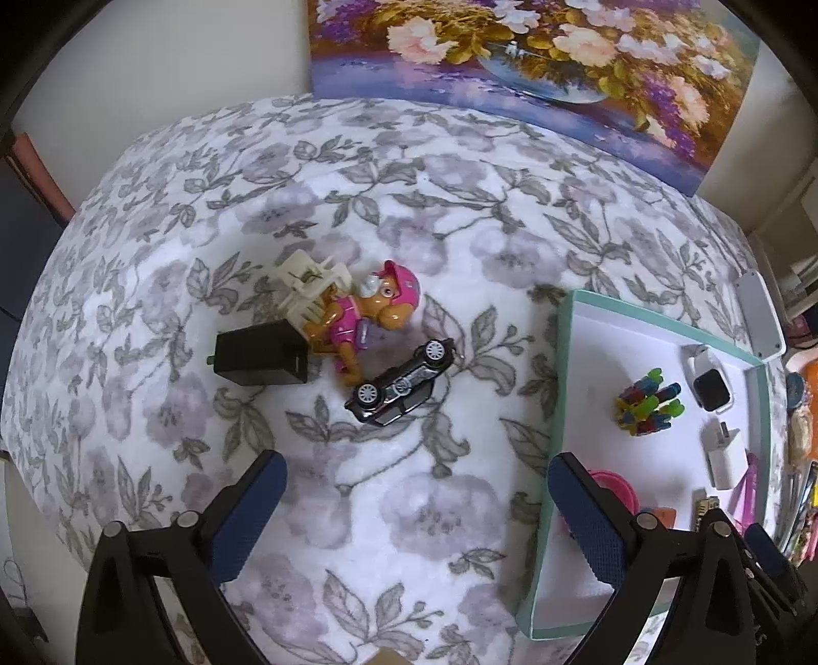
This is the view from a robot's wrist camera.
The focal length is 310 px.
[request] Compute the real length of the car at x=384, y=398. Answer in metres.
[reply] roughly 0.07 m
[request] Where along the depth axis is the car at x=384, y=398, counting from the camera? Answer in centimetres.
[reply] roughly 17 cm
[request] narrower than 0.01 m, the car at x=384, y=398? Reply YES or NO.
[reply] NO
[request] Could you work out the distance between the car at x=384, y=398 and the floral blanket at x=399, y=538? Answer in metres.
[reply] roughly 0.09 m
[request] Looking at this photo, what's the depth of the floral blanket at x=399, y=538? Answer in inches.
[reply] roughly 7 in
